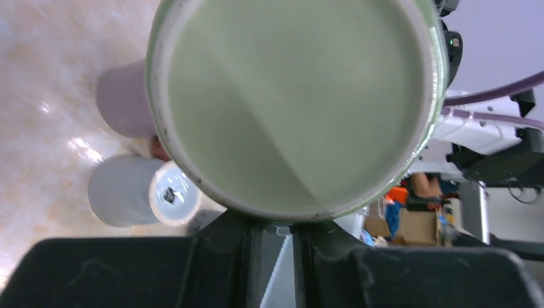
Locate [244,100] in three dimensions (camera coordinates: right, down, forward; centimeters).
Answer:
(-0.9, -1.6, 8.1)

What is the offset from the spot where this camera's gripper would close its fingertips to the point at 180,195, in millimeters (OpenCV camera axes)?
(-100, 24, 139)

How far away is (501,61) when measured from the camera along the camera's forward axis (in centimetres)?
62.1

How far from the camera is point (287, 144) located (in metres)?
0.08

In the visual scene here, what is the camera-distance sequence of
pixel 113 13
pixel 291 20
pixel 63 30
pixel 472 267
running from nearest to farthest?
pixel 472 267 → pixel 291 20 → pixel 63 30 → pixel 113 13

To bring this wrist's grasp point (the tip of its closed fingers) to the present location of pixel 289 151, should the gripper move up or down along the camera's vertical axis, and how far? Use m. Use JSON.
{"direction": "up", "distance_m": 0.020}

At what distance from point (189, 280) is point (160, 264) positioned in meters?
0.01

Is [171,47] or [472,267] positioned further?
[171,47]

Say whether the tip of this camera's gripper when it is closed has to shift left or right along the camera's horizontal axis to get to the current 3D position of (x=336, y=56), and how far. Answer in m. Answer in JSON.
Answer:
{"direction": "right", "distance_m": 0.017}

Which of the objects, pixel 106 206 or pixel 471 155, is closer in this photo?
pixel 106 206

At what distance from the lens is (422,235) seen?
13.071 ft

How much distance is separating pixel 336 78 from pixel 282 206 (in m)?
0.04

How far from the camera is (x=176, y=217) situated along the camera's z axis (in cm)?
28.0

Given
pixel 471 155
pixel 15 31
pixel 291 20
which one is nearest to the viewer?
pixel 291 20

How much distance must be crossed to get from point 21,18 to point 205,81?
0.984 feet

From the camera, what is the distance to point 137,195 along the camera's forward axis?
26.4 centimetres

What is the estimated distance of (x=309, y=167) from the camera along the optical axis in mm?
85

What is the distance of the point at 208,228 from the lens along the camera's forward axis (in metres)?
0.09

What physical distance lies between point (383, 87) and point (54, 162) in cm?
31.8

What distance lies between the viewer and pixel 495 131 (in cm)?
31.5

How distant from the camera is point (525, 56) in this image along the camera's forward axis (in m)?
0.60

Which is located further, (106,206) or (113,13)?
(113,13)

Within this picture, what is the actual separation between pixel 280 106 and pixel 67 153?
0.29m

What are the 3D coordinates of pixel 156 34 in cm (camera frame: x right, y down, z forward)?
(-3.2, -3.2, 7.5)

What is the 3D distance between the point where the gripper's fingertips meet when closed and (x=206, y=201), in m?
0.31

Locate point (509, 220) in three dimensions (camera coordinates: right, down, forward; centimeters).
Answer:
(229.6, 65.3, 269.8)

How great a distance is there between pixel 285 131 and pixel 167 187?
226 mm
